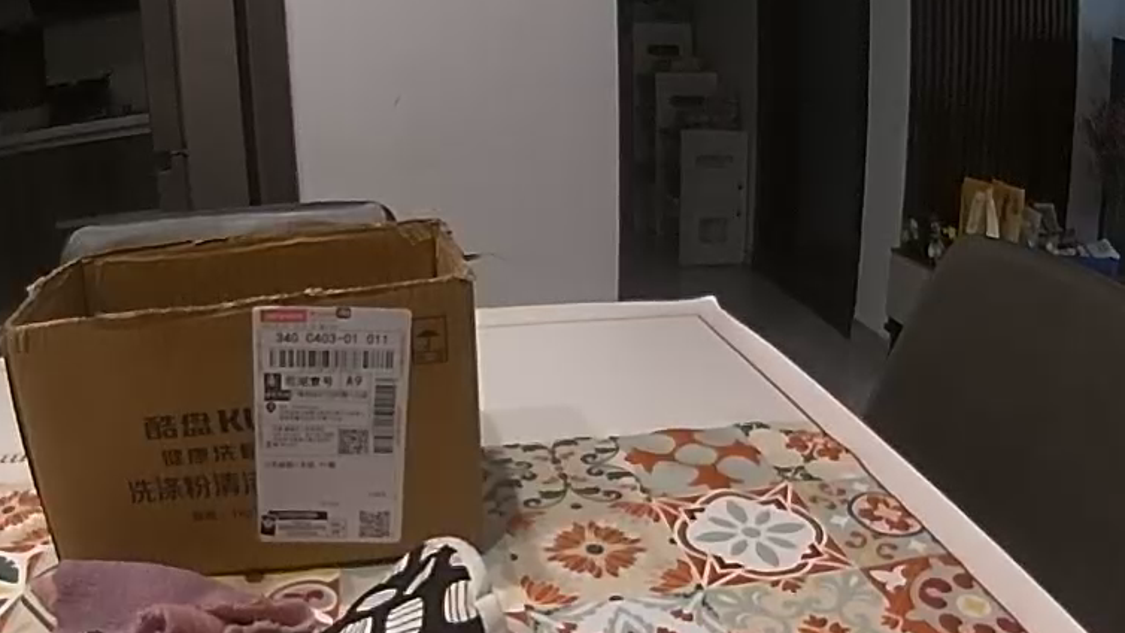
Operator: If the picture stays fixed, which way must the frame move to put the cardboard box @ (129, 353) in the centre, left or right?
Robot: left
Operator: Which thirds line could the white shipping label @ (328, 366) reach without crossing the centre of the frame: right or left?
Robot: left
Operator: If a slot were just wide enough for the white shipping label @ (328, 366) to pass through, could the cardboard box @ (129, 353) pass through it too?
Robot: no
